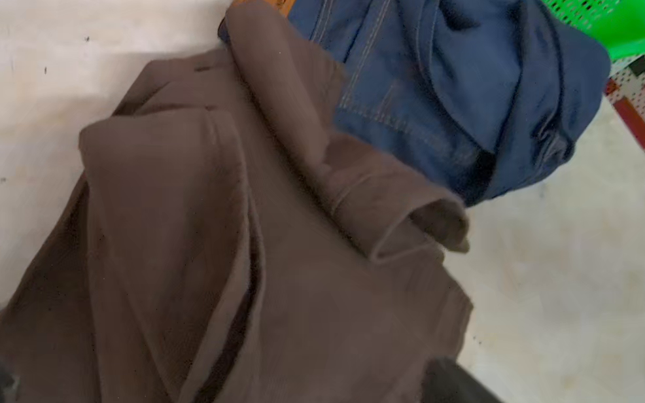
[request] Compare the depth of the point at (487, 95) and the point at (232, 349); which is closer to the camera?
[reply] The point at (232, 349)
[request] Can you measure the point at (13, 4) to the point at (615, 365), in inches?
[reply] 23.4 inches
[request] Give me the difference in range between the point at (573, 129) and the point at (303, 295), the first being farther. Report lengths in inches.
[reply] 7.5 inches
